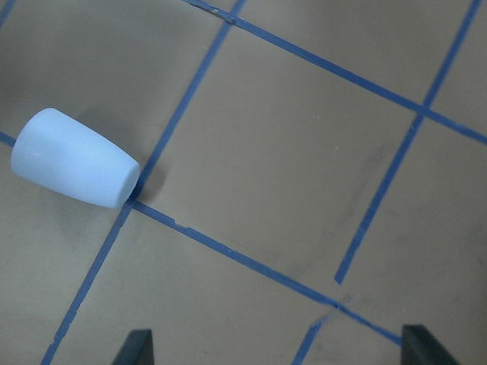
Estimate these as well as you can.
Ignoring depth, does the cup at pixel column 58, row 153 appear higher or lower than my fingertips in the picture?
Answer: higher
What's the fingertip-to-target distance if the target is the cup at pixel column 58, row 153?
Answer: approx. 33.2 centimetres
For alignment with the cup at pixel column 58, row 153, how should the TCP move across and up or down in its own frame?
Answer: left: 20.1 centimetres and up: 6.8 centimetres
